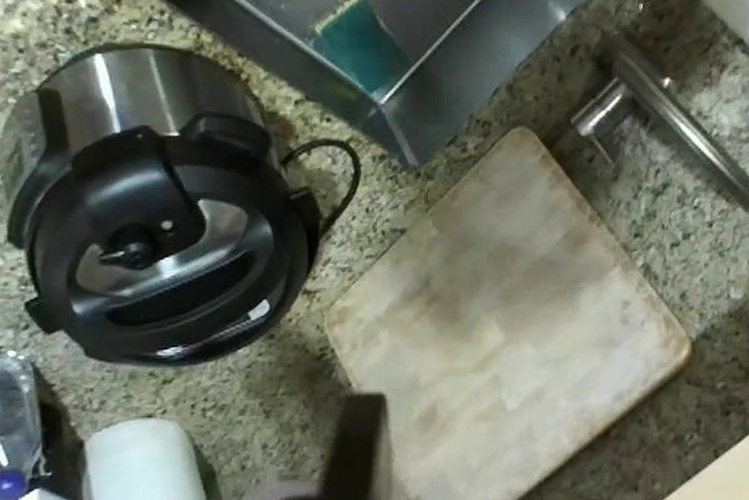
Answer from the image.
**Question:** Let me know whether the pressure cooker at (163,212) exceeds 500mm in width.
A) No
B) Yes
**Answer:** A) No

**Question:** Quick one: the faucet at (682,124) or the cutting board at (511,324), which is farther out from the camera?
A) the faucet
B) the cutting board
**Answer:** B) the cutting board

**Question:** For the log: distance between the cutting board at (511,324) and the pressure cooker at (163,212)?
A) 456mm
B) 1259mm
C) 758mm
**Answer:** A) 456mm

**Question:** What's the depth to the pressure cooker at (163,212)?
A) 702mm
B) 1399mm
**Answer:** A) 702mm

